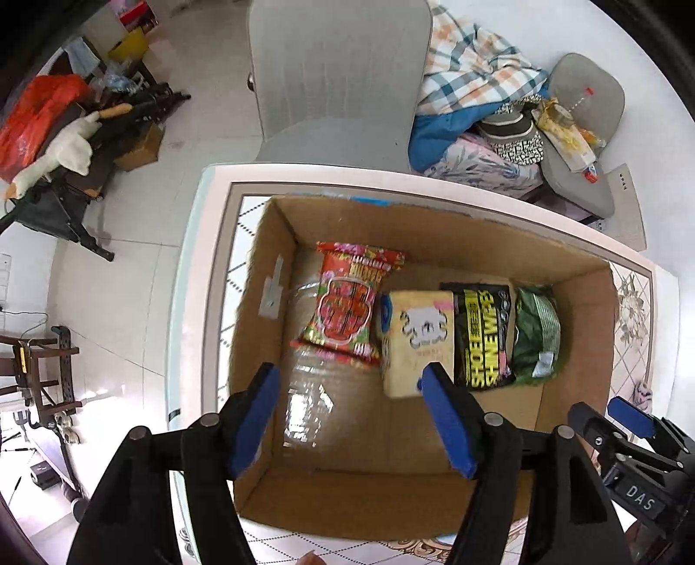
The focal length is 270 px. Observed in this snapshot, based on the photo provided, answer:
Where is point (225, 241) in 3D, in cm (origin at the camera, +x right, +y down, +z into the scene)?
(-13.8, -6.1, 26.9)

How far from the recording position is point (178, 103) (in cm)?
104.0

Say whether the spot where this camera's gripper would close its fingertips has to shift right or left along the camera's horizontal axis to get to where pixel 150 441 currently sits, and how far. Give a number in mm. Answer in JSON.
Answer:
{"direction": "left", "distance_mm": 62}

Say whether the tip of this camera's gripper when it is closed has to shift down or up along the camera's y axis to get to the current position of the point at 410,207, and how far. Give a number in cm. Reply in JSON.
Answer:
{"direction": "up", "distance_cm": 9.3}

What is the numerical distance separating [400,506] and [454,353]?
0.152 meters

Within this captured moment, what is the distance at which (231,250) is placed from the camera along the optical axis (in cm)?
26.8

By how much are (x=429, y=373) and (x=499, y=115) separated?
0.793 m

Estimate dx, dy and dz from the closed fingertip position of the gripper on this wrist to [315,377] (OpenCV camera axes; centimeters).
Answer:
(-3.3, 4.4, 12.0)

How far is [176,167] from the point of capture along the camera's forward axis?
3.318ft

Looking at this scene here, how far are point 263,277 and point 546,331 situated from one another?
26.8cm

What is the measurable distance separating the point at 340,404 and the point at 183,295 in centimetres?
21.3

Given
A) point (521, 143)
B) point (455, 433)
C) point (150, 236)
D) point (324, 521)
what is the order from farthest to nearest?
point (150, 236), point (521, 143), point (324, 521), point (455, 433)

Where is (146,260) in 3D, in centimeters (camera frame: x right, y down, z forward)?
(-94.0, -16.7, 96.4)

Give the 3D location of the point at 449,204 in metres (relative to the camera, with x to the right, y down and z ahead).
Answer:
(0.113, -0.103, 0.273)

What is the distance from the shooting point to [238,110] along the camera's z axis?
1051mm

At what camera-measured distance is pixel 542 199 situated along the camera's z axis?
741 millimetres

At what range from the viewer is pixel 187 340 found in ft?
0.850

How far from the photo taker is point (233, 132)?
1034 mm

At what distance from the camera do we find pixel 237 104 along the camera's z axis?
1.056 metres

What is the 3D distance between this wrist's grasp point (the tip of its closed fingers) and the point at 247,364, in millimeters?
84

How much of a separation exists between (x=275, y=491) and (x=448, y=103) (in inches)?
31.68

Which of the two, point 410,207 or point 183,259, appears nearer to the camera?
point 410,207

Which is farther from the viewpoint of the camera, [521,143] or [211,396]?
[521,143]

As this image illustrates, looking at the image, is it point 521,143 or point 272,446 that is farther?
point 521,143

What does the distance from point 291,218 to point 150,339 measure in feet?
3.754

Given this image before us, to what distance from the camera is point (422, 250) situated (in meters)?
0.229

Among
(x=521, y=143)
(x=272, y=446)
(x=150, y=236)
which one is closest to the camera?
(x=272, y=446)
